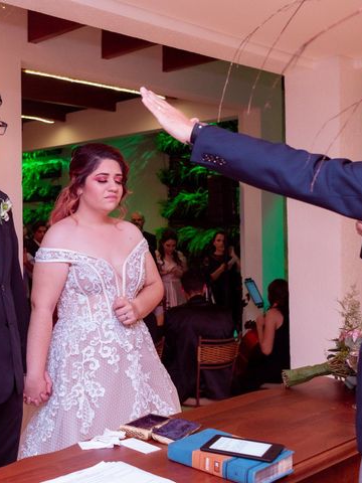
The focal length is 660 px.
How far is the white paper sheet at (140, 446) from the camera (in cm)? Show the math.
Edges: (122, 440), (156, 451)
Actual size ≈ 10.7 cm
Size in the image = √((156 − 122)² + (451 − 440)²) = 36 px
Distance from the camera = focal length × actual size / size in the image = 660 × 10.7 / 36 = 196.2 cm
